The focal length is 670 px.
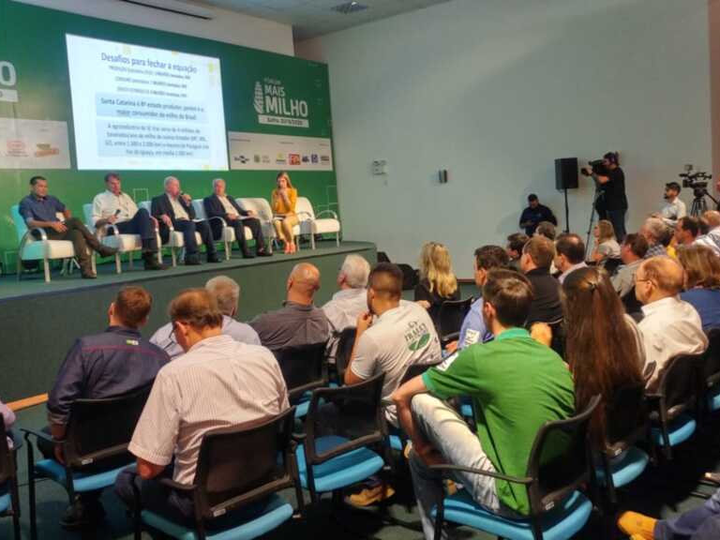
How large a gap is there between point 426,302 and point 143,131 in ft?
20.1

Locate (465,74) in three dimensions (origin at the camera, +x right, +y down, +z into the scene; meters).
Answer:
(1.64, -3.04, 10.49)

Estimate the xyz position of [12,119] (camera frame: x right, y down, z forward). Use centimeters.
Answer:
(-399, -173, 768)

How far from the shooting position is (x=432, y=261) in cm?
436

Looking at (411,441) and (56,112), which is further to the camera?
(56,112)

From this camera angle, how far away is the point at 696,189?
8.38 m

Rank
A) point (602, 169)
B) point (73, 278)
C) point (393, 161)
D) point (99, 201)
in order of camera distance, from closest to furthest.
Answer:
point (73, 278) < point (99, 201) < point (602, 169) < point (393, 161)

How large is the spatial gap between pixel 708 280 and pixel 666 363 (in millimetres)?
942

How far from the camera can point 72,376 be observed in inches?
92.8

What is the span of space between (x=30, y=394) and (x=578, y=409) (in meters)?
4.35

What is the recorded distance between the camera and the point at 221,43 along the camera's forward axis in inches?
395

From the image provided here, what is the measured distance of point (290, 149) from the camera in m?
11.2

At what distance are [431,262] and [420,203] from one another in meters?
7.02

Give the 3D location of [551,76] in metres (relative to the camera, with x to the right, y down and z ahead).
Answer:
(2.75, -2.78, 9.72)

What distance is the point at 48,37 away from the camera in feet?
26.2

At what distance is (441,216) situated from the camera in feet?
36.3

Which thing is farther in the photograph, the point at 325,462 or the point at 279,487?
the point at 325,462

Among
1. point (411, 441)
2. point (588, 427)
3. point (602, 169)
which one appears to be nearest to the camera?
point (588, 427)

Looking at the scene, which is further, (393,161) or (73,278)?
(393,161)

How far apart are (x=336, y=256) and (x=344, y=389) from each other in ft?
21.1

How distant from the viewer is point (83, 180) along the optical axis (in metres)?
8.39

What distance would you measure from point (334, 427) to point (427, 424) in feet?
1.81

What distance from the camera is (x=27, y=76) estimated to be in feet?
25.7
